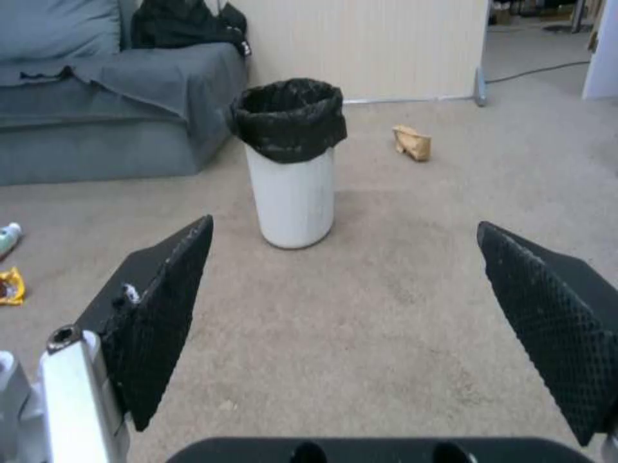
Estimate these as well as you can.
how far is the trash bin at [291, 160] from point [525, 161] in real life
80.9 cm
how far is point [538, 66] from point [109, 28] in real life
241.6 cm
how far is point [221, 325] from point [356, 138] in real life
88.7 cm
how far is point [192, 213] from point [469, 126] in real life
110.9 cm
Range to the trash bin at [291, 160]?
67.7 cm
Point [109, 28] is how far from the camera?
145.1 cm
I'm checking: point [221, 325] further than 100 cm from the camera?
no
